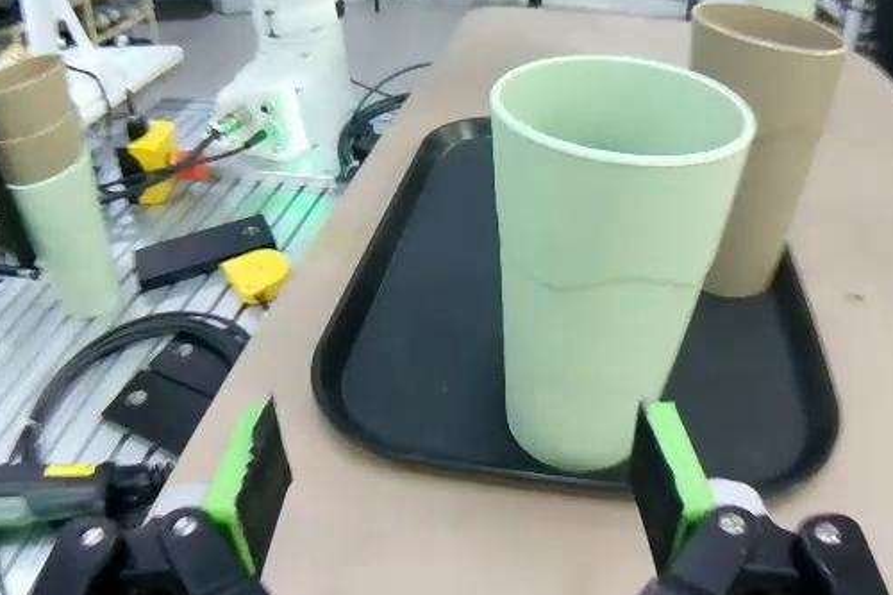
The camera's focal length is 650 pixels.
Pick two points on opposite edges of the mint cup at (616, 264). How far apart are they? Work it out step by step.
Actual size ≈ 7.4 cm
Edges: (500, 264), (711, 264)
Apparent size = 711 − 500 = 211 px
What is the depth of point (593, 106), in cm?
24.2
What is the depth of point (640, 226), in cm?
18.3
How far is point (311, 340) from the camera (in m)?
0.342
